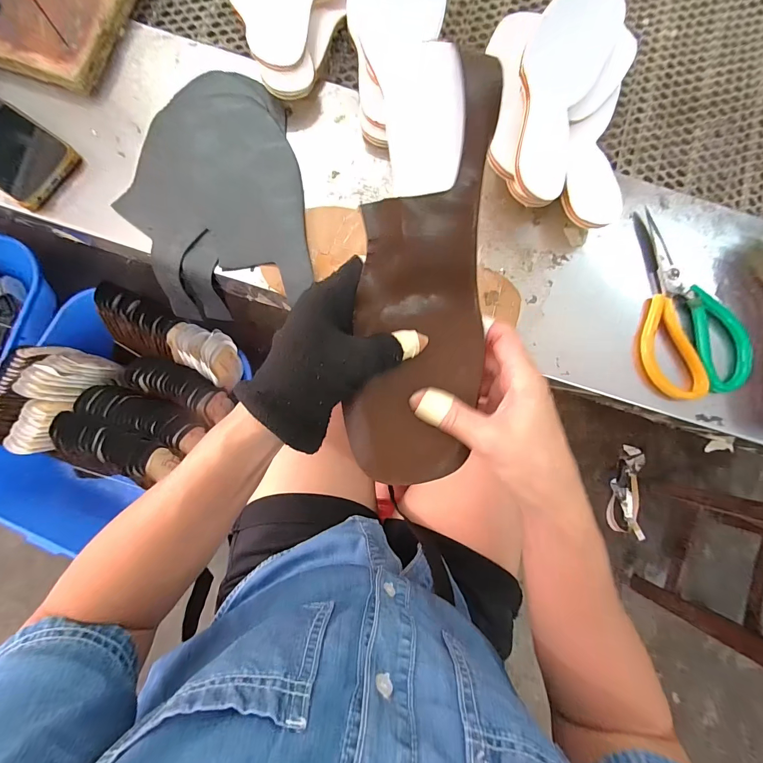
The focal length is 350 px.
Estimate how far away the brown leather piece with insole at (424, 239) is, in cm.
22.3
